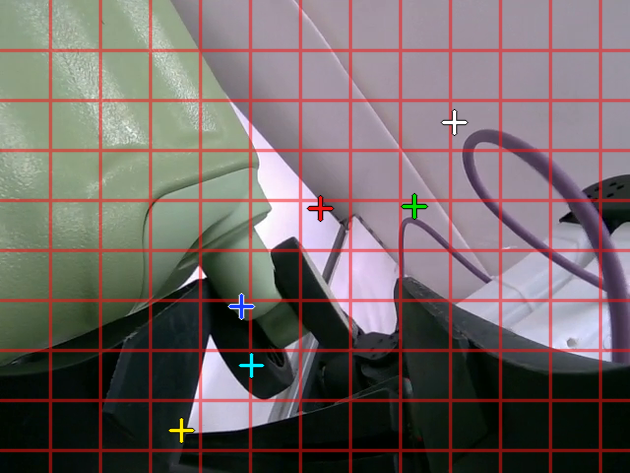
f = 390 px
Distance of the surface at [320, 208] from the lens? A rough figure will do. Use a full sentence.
The distance between the camera and the surface at [320, 208] comes out to 607 millimetres.
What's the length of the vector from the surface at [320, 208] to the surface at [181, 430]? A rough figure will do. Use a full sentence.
In the real scene, the surface at [320, 208] and the surface at [181, 430] are separated by 506 millimetres, point to point.
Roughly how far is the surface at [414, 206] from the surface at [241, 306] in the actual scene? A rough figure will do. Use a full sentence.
Going straight from the surface at [414, 206] to the surface at [241, 306] covers 526 millimetres.
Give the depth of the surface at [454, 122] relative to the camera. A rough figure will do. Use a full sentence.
The estimated depth of the surface at [454, 122] from the camera is 531 millimetres.
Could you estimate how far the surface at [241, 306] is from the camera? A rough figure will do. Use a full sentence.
The surface at [241, 306] appears at a camera distance of 146 millimetres.
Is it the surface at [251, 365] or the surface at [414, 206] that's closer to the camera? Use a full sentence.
Of the surface at [251, 365] and the surface at [414, 206], the camera is closer to the surface at [251, 365].
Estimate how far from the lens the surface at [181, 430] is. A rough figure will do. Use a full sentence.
The camera is separated from the surface at [181, 430] by 116 millimetres.
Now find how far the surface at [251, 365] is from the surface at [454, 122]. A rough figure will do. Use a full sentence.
The straight-line distance between the surface at [454, 122] and the surface at [251, 365] is 482 millimetres.
